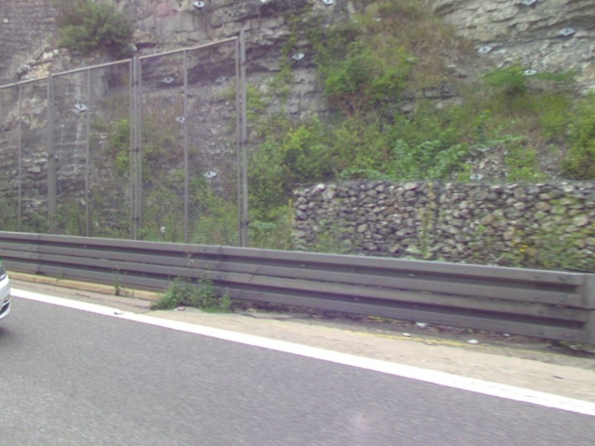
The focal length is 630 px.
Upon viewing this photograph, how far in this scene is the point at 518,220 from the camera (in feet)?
25.3

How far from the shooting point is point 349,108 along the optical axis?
15.6 m

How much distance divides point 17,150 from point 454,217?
10982 millimetres

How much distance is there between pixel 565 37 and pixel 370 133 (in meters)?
5.70

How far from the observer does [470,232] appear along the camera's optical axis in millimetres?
7892

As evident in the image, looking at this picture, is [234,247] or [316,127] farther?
[316,127]

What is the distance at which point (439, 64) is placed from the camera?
620 inches

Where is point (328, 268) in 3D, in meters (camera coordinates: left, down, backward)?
(-0.34, 0.50, -7.49)

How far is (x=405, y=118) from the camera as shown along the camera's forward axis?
15119 mm

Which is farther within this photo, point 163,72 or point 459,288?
point 163,72

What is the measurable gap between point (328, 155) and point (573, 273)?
8.37 meters

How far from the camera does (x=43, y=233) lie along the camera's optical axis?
39.6 feet

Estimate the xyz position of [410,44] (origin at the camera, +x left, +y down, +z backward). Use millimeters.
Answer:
(-2762, -4305, -15975)

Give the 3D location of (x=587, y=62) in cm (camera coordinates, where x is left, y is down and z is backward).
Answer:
(-658, -360, -1535)

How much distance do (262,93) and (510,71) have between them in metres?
5.71

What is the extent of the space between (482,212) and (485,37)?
390 inches

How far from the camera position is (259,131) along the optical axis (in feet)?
49.7

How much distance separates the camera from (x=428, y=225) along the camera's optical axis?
7836mm

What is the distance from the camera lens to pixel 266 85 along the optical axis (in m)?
15.9

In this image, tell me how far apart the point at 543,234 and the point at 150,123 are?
10.2 metres

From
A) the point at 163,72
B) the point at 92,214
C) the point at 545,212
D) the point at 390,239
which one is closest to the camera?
the point at 545,212

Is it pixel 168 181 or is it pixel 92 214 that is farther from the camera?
pixel 168 181

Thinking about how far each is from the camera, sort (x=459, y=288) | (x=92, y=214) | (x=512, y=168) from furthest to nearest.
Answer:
(x=512, y=168) > (x=92, y=214) > (x=459, y=288)
